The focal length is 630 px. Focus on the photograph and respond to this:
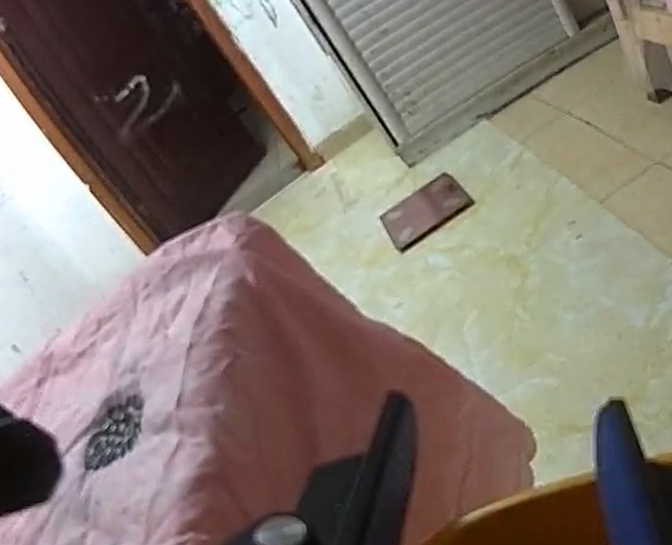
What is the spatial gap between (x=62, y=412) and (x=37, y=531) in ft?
0.306

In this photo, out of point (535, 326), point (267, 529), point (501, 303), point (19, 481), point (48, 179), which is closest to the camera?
point (267, 529)

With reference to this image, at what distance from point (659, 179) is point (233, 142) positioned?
229.7 centimetres

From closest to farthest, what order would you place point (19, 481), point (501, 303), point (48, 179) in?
1. point (19, 481)
2. point (501, 303)
3. point (48, 179)

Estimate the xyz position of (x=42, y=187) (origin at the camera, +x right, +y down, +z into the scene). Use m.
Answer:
(-1.339, -0.363, 2.607)

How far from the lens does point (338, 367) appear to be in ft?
1.140

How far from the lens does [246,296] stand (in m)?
0.331

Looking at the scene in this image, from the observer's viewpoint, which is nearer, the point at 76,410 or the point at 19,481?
the point at 19,481

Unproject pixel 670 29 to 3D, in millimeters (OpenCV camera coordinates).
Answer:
(769, -595, 1276)

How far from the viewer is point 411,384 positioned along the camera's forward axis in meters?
0.390

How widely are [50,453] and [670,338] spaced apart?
1.103m

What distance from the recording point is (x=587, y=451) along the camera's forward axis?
96.0 centimetres

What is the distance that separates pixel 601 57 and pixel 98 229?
2208mm

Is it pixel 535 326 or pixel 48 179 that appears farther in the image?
pixel 48 179

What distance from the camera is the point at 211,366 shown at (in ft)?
0.935

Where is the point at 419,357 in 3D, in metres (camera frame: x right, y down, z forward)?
(0.054, 0.055, 0.407)

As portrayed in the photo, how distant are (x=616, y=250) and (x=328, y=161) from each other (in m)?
1.643

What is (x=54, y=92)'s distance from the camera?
251.2 cm

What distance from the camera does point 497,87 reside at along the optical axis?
6.762 feet

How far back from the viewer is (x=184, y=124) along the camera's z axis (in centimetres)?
298.3

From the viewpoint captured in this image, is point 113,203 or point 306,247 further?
point 113,203

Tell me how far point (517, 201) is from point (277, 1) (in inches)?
55.05

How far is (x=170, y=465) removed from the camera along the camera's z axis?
0.792 feet
